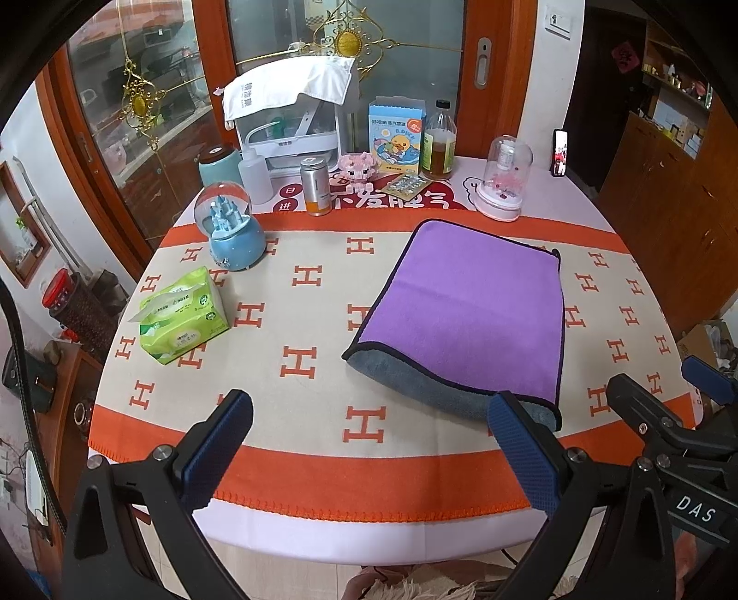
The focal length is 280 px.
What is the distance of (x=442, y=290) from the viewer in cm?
41.9

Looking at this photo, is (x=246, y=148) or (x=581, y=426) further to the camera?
(x=246, y=148)

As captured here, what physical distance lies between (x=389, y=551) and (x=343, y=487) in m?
0.09

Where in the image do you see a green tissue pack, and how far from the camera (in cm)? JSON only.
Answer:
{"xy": [182, 319], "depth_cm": 33.4}

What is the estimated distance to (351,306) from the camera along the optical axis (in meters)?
0.41

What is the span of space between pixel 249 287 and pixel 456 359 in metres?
0.34

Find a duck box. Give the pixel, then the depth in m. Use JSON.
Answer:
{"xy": [397, 136], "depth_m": 0.559}

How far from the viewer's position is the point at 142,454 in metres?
0.27

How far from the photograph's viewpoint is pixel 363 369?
337 millimetres

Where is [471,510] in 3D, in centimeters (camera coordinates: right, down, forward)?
(11.8, 22.3, 24.8)

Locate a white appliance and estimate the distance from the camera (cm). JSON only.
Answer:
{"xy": [291, 125], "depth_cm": 54.0}

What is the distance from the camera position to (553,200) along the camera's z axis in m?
0.59

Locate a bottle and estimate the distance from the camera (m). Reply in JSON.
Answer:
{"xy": [438, 143], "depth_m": 0.536}

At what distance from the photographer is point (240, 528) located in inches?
9.30

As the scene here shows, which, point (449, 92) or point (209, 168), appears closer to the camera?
point (209, 168)

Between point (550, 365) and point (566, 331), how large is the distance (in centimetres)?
8.1

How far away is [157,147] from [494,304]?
3.709 feet

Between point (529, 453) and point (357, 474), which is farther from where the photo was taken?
point (357, 474)

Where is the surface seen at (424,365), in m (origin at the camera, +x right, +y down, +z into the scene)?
(0.073, 0.067, 0.351)

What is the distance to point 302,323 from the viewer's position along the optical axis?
0.40m

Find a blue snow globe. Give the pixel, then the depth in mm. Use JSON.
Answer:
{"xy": [231, 231], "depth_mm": 410}

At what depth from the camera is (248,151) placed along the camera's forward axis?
19.54 inches

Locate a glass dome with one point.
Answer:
(505, 180)
